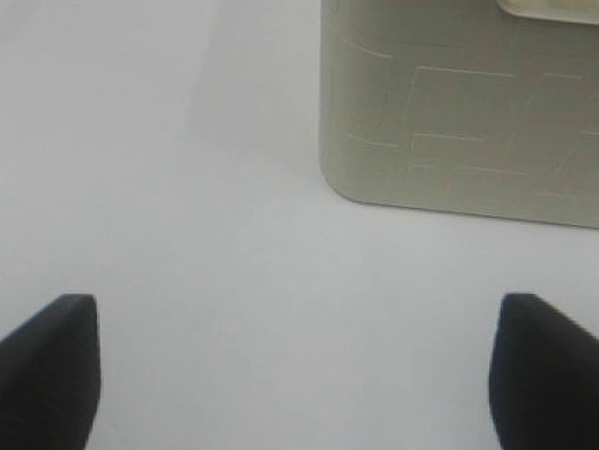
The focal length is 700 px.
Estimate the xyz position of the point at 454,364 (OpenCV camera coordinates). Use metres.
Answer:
(0.080, 0.071, 0.372)

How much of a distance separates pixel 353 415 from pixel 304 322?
5.4 cm

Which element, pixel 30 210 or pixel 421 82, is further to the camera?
pixel 30 210

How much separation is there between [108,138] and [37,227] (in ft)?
0.240

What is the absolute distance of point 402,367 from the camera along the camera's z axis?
37.0cm

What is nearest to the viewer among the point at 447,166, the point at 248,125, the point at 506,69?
the point at 506,69

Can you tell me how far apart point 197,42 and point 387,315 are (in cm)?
24.0

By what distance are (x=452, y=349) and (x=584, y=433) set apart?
0.951ft

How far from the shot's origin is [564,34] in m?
0.295

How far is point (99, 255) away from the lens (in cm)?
39.7

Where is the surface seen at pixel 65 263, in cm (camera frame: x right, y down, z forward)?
(-12.9, 2.1, 39.2)

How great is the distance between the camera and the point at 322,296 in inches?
15.35

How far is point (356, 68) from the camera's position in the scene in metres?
0.332

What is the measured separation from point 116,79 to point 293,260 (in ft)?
0.598

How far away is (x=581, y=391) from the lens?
92 millimetres

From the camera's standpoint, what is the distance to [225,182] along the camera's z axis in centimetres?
42.8

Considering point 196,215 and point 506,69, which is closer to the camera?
point 506,69

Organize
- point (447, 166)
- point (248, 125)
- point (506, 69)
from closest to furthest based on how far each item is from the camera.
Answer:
point (506, 69)
point (447, 166)
point (248, 125)

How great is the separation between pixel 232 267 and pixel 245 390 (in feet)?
0.227

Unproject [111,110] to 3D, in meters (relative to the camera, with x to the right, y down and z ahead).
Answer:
(-0.122, -0.075, 0.454)

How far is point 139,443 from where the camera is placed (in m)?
0.344

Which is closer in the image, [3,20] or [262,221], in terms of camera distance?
[262,221]

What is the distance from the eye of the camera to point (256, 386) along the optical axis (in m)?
0.362
